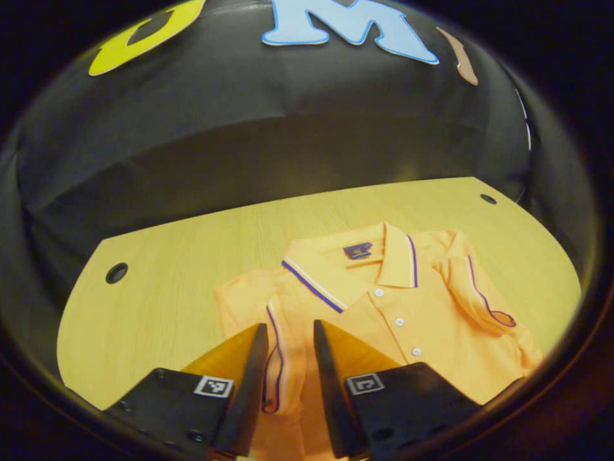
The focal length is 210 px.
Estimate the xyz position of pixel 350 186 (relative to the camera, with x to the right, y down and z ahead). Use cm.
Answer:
(9.4, -10.7, 41.8)

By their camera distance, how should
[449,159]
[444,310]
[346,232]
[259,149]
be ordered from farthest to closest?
[449,159] > [259,149] > [346,232] > [444,310]

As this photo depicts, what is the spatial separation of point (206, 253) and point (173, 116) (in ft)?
0.942

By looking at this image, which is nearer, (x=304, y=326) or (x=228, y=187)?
(x=304, y=326)

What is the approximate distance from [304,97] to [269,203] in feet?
0.770

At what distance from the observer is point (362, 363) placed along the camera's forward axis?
82mm

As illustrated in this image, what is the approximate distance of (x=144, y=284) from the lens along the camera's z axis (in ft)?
0.706

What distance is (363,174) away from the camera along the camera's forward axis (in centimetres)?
40.6

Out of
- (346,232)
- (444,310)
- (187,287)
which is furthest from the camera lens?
(346,232)

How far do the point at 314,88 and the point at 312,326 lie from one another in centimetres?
39.6

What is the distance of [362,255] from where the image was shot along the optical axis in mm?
239

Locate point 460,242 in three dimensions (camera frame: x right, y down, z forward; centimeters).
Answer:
(23.3, 1.9, 24.6)

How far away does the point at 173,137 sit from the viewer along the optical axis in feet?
0.907

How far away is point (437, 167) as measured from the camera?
0.426 metres

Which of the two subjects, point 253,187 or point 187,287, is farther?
point 253,187

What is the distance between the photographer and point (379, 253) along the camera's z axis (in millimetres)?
241

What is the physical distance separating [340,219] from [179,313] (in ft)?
0.894

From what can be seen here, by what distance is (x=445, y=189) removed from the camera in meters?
0.405

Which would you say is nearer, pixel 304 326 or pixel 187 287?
pixel 304 326

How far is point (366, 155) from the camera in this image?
37.8 cm

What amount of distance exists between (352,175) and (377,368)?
39.1 cm

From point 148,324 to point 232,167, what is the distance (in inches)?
12.72

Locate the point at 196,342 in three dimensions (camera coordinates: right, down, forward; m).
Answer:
(-0.109, 0.129, 0.155)
